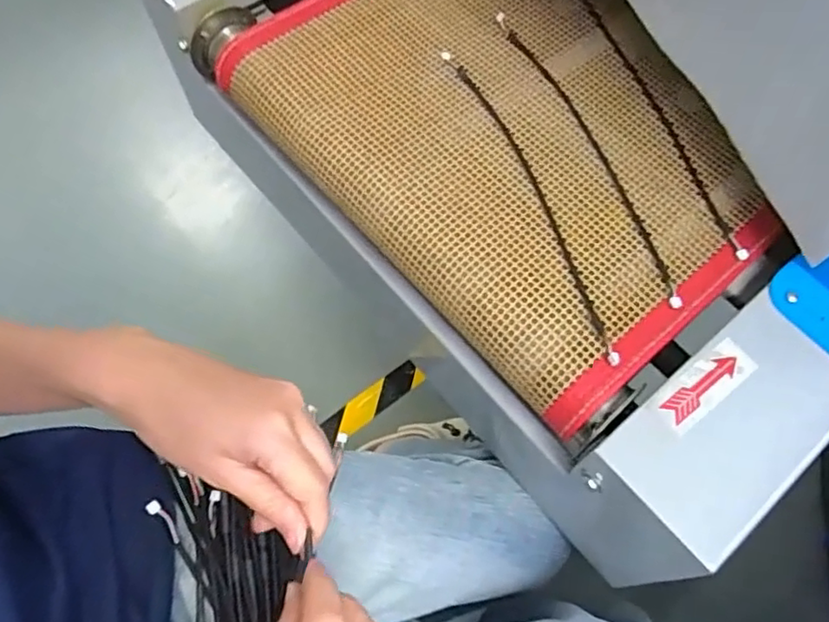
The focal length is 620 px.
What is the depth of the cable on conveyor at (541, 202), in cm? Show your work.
Edges: (450, 52), (619, 364)
Physical span ≈ 25.0 cm
Span in the image = √((619 - 450)² + (364 - 52)²) = 355 px
Distance = focal length · physical span / span in the image = 620 · 25.0 / 355 = 43.7 cm
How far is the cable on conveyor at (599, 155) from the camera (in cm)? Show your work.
Edges: (501, 12), (681, 303)
Physical span ≈ 25.1 cm
Span in the image = √((681 - 501)² + (303 - 12)²) = 342 px
Distance = focal length · physical span / span in the image = 620 · 25.1 / 342 = 45.5 cm
